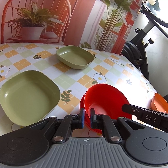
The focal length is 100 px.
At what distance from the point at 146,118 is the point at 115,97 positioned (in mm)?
99

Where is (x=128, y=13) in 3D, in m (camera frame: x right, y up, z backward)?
(0.326, 0.538, -0.522)

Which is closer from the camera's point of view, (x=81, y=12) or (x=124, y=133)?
(x=124, y=133)

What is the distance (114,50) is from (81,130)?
0.72 metres

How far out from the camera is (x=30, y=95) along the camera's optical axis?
223mm

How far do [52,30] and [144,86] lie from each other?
0.61m

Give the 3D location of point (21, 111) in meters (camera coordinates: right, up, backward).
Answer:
(-0.148, -0.063, -0.186)

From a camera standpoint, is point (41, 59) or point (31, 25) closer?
point (41, 59)

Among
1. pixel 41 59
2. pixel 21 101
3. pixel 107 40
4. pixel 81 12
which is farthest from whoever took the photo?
pixel 107 40

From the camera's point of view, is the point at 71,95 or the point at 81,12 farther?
the point at 81,12

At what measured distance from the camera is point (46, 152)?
0.04 m

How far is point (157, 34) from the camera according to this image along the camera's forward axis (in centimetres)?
71.2

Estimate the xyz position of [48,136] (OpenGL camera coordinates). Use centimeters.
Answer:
(-2.9, -4.2, -6.7)

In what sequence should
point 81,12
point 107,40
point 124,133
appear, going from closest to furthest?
point 124,133, point 81,12, point 107,40

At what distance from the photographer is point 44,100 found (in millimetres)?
227

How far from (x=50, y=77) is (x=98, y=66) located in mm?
217

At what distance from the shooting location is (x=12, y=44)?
37.1 cm

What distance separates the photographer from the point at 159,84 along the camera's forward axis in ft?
2.65

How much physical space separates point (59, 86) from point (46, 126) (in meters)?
0.21

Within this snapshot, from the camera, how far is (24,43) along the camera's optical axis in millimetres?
400

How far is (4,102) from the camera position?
0.17 m

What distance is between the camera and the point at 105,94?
217 mm

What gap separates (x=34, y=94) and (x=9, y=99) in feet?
0.23
